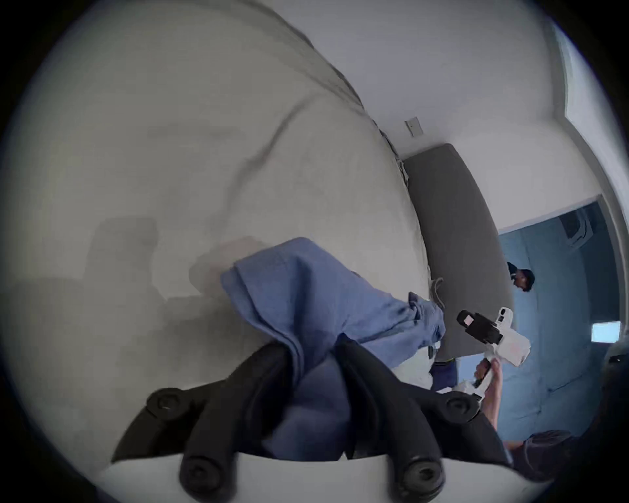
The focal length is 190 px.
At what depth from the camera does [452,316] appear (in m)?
0.795

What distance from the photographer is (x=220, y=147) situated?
0.131 metres

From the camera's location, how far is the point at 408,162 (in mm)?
1285

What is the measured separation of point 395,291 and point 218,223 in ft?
1.227

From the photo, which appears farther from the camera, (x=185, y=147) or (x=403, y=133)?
(x=403, y=133)

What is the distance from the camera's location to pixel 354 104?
69.2cm

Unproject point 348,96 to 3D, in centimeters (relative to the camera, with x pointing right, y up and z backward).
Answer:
(16.1, 73.8, -67.2)

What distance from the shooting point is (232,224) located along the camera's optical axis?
132 millimetres

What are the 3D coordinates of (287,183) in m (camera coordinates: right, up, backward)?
(-0.030, 0.074, -0.189)

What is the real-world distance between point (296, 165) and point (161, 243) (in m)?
0.171

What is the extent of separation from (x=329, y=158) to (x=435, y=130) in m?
1.394

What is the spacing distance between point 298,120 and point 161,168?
22.6 cm

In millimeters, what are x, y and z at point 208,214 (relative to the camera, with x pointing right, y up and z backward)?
(-76, 28, -119)

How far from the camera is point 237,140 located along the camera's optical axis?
145mm

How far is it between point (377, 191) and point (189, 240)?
468 mm

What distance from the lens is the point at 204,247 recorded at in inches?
4.50

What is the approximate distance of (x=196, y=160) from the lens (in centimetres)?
11.2

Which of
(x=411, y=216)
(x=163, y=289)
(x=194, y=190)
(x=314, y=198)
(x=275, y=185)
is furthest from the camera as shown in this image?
(x=411, y=216)

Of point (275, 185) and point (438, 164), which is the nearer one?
point (275, 185)

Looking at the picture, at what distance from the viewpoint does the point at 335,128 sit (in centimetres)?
36.3

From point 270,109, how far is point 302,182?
0.113 m

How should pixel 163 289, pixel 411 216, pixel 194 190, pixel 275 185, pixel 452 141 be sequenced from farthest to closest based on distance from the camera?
1. pixel 452 141
2. pixel 411 216
3. pixel 275 185
4. pixel 194 190
5. pixel 163 289

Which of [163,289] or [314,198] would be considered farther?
[314,198]
